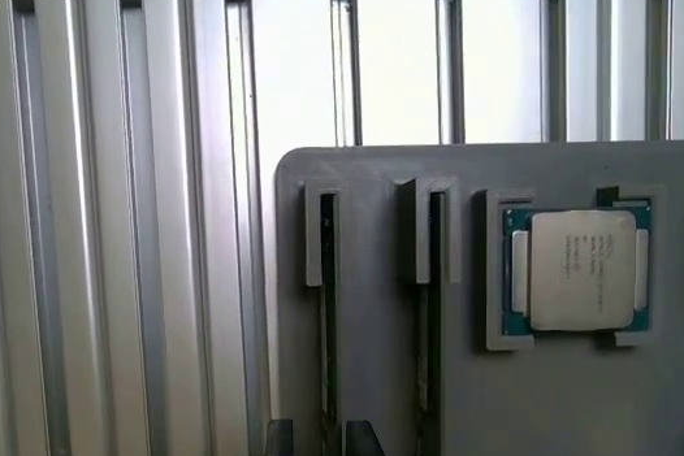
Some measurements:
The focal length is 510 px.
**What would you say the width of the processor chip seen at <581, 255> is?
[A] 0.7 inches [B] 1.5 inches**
B

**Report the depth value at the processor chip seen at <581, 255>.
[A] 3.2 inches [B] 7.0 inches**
B

